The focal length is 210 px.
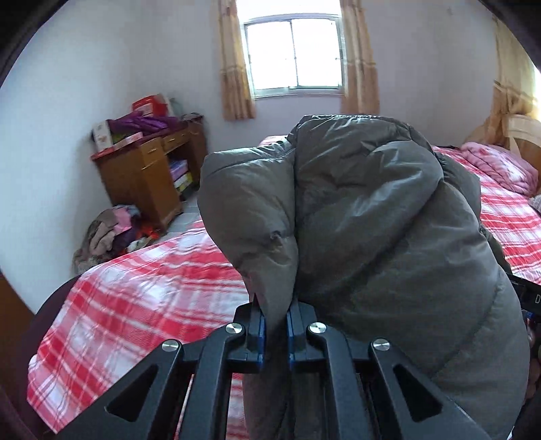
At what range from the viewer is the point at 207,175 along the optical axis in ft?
0.476

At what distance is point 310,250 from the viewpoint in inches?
4.44

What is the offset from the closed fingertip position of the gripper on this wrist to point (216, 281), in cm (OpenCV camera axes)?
(-9.7, 4.7, 22.0)

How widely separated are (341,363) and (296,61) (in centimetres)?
238.6

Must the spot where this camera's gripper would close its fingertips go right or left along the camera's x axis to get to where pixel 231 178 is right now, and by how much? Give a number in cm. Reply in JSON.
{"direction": "left", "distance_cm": 2.7}

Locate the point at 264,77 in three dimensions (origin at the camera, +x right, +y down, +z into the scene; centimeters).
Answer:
(-7.8, -163.9, 174.6)

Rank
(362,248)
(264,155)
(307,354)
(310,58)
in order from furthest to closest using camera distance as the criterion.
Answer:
1. (310,58)
2. (264,155)
3. (362,248)
4. (307,354)

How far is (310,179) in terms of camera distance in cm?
13.9

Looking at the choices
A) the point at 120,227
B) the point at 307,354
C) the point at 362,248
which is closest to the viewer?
the point at 307,354

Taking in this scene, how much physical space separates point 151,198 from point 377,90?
7.403 ft

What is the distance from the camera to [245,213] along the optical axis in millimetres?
123

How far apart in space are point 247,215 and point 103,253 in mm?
1605

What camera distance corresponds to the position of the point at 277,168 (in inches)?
5.48

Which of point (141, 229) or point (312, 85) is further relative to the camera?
point (312, 85)

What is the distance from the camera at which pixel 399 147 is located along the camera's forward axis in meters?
0.135

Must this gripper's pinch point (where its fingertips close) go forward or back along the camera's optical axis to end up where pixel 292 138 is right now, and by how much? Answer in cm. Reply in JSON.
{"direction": "forward", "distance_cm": 3.8}

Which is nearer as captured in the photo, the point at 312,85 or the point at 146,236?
the point at 146,236

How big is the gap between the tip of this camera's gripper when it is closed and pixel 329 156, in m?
0.102

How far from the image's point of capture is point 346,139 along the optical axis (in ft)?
0.499

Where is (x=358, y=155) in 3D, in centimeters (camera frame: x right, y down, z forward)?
(6.6, -5.9, 14.3)

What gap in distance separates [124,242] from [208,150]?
1448 mm

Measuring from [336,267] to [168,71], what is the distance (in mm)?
2712

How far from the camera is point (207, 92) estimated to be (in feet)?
5.919

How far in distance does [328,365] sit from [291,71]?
2.350m

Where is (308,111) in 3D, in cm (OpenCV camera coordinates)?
(36.7, -124.4, 185.0)

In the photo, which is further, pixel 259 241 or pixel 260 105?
pixel 260 105

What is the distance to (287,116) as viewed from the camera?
1.912 m
